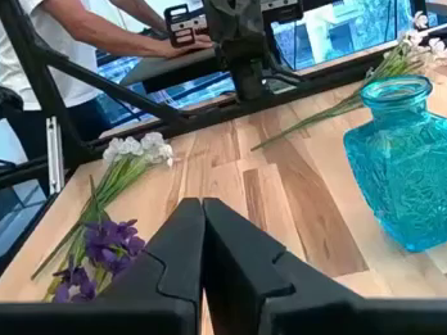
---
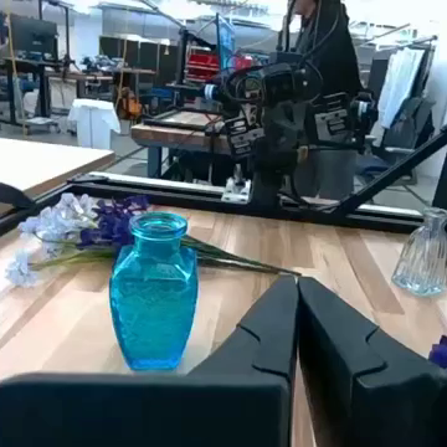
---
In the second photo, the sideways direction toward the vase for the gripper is left.
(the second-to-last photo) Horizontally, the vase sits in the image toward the right.
